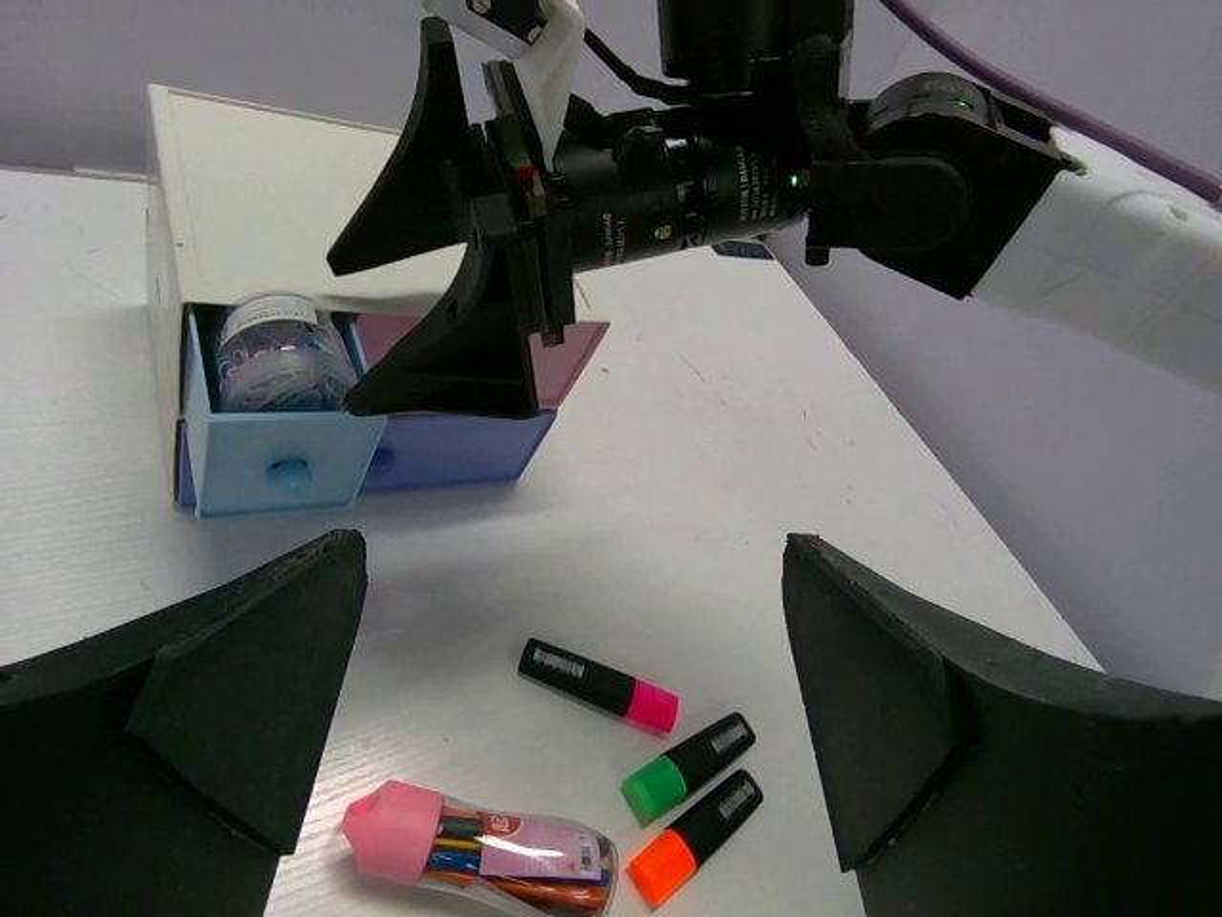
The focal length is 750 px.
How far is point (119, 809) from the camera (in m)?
0.075
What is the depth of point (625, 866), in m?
0.418
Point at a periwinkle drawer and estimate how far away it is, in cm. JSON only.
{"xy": [449, 455], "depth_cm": 49.7}
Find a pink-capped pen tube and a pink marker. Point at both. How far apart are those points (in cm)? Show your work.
Pink-capped pen tube: at (482, 853), depth ≈ 35.4 cm
Pink marker: at (598, 686), depth ≈ 46.5 cm
Offset across the image ≈ 7.3 cm
Depth offset = 46.5 - 35.4 = 11.1 cm
Straight-line distance = sqrt(offset across the image^2 + depth offset^2) = sqrt(7.3^2 + 11.1^2) = 13.3 cm
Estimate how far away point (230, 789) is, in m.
0.097
